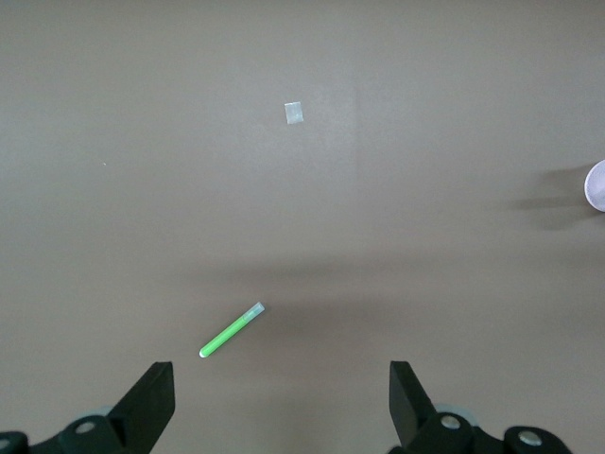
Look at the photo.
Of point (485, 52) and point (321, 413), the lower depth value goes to point (485, 52).
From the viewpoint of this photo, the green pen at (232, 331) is 59 cm away.
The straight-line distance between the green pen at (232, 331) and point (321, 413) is 21 cm.
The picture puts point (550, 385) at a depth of 60 cm.
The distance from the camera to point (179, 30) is 53 cm.
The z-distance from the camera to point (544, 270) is 57 cm.
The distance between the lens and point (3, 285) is 60 cm.
